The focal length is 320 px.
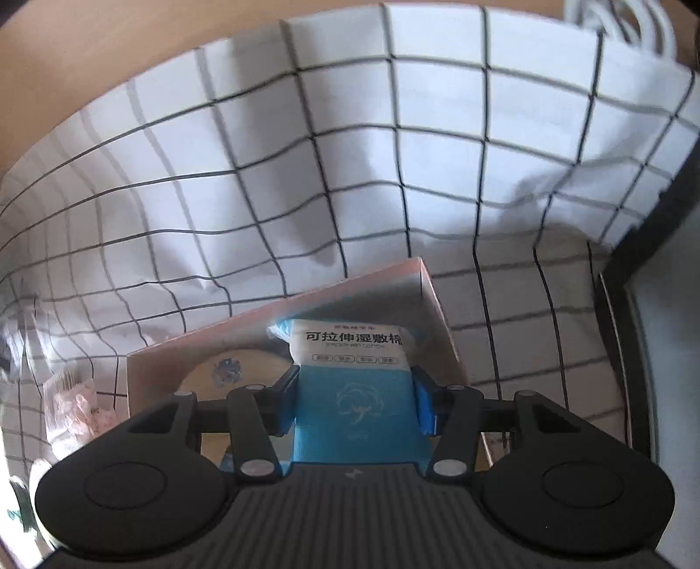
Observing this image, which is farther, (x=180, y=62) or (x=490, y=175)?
(x=490, y=175)

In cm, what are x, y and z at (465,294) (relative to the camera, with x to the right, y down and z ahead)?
(7.6, 0.1, 21.4)

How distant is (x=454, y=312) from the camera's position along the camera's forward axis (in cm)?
21.2

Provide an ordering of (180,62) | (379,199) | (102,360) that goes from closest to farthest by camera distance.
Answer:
1. (180,62)
2. (379,199)
3. (102,360)

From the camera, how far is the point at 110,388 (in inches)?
9.31

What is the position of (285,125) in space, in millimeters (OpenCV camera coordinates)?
(-33, -82, 141)

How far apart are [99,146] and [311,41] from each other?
14.8 centimetres

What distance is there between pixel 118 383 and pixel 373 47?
0.326 meters

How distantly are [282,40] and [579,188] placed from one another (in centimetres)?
16.6

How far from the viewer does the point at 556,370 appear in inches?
6.96

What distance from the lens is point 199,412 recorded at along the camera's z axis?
0.075 m

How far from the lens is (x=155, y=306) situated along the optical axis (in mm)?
222

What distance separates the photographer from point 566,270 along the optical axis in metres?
0.202

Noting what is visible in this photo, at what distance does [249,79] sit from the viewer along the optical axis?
0.389ft

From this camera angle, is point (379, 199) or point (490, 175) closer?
point (490, 175)

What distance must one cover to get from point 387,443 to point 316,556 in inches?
2.65

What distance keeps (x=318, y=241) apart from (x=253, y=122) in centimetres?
8.6

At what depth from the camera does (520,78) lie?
10.6 cm

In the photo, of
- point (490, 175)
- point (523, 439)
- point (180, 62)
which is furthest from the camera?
point (490, 175)

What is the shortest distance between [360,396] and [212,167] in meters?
0.138

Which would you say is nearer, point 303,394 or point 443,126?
point 303,394

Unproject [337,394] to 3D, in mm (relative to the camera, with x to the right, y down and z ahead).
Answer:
(-6, 35, 111)

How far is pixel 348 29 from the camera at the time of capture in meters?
0.114
